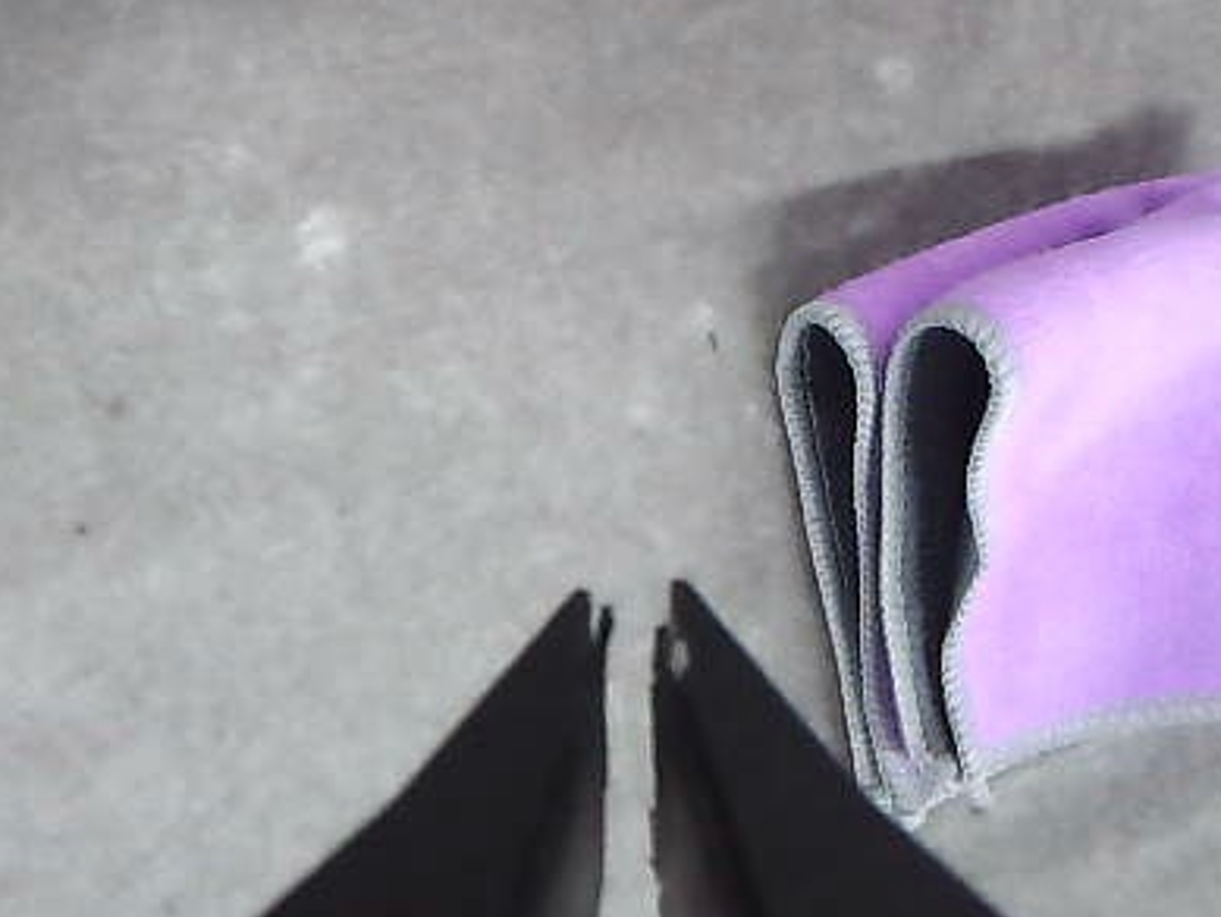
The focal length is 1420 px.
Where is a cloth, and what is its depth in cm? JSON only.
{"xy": [1065, 419], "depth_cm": 28.7}
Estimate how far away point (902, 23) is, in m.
0.30
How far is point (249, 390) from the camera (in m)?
0.24
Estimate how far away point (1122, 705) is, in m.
0.32
